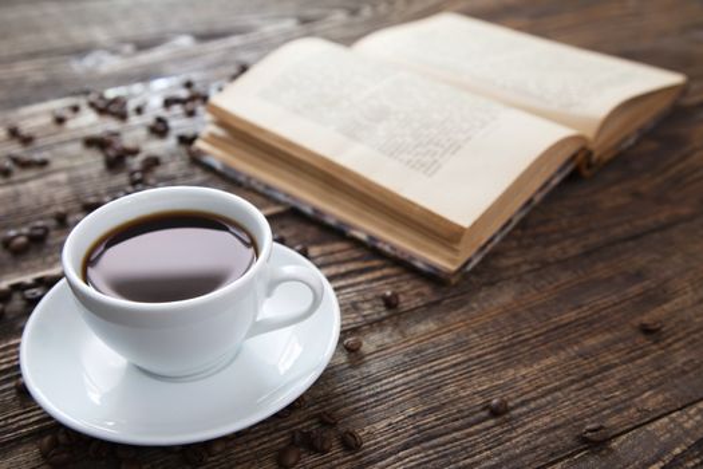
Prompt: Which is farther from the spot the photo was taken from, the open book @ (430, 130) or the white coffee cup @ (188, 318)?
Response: That's the open book.

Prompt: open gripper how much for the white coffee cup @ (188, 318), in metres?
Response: I'd estimate 0.111 metres.

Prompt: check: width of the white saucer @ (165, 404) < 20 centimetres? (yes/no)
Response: Yes

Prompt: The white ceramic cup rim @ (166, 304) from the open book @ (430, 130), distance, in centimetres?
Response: They're about 23.9 centimetres apart.

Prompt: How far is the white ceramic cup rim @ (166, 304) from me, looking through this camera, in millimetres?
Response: Depth: 452 millimetres.

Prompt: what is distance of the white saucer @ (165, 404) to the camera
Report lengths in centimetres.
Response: It's roughly 48.0 centimetres from the lens.

